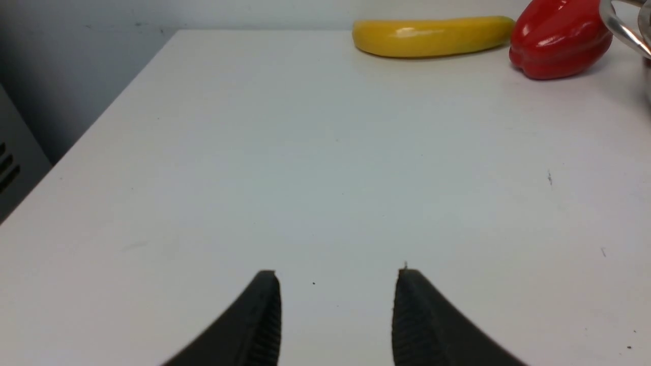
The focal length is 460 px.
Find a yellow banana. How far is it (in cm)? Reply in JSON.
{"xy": [432, 35], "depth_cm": 46.5}
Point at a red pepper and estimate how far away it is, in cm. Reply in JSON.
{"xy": [559, 37], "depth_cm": 40.3}
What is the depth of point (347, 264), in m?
0.286
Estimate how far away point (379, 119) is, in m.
0.405
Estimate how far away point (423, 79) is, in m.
0.453
